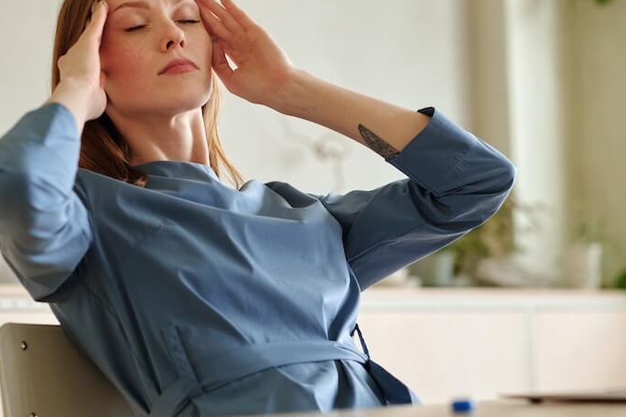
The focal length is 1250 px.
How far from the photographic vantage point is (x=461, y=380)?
137 inches

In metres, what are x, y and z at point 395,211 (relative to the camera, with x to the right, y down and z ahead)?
(0.11, 0.00, 1.58)

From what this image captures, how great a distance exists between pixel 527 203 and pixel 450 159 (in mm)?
2968

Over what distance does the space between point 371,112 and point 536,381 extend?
2313 mm

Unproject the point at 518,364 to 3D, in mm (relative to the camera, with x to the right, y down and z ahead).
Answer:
(605, 461, 3675)

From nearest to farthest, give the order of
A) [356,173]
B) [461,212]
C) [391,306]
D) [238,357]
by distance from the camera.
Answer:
[238,357] → [461,212] → [391,306] → [356,173]

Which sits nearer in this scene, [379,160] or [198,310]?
[198,310]

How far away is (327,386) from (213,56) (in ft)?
1.76

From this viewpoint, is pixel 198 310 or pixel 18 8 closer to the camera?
pixel 198 310

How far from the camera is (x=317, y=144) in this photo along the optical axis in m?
3.94

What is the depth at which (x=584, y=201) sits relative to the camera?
15.3 ft

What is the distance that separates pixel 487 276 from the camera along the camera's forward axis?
4032mm

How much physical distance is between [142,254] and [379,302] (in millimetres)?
1968

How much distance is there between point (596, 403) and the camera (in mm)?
932

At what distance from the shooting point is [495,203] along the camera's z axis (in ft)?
5.18

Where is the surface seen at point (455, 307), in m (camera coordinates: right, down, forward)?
(0.40, 0.28, 3.51)

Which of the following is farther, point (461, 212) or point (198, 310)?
point (461, 212)

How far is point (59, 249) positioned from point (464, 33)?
11.1 ft

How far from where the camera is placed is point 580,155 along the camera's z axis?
15.4 feet

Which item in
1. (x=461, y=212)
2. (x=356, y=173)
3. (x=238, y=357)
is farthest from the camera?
(x=356, y=173)

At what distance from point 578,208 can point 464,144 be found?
10.5ft

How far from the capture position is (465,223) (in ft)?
5.23

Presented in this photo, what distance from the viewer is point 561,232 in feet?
14.9
